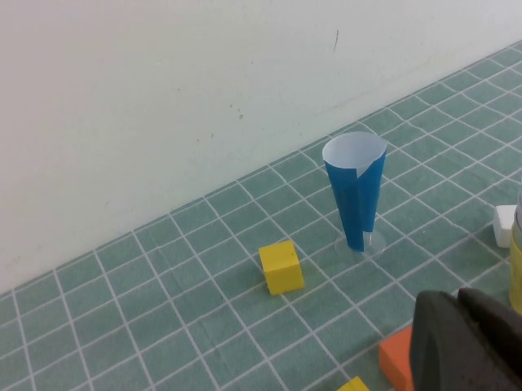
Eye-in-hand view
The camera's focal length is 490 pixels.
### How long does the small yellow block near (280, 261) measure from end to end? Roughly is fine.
2 inches

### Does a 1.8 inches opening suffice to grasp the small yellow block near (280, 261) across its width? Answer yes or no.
yes

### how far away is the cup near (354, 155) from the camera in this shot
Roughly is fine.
19 inches

